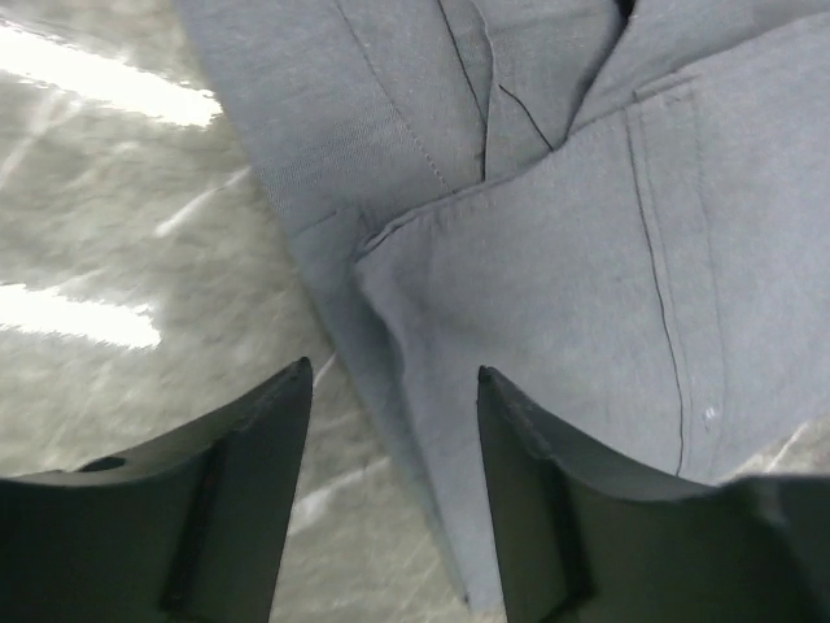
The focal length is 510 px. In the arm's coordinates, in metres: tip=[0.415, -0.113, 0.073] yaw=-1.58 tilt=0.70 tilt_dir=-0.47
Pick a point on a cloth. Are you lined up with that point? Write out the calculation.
Cloth: pixel (568, 195)
Spot straight below the gripper: (346, 321)
Offset right in the picture ≈ 0.096 m
Offset up in the picture ≈ 0.049 m
Picture right, in the arm's axes = (cos(yaw), sin(yaw)) = (cos(-1.58), sin(-1.58)) = (-0.009, -1.000)
Picture up, in the arm's axes = (-sin(yaw), cos(yaw)) = (1.000, -0.009)
Move = offset right × picture right + offset up × picture up = 0.096 × (-0.009, -1.000) + 0.049 × (1.000, -0.009) = (0.048, -0.096) m
Target = tip + move = (0.415, -0.113) + (0.048, -0.096) = (0.463, -0.209) m
Length of the move = √(0.048² + (-0.096)²) = 0.107 m
Lined up (within 0.02 m)? 0.107 ≥ 0.02, so no
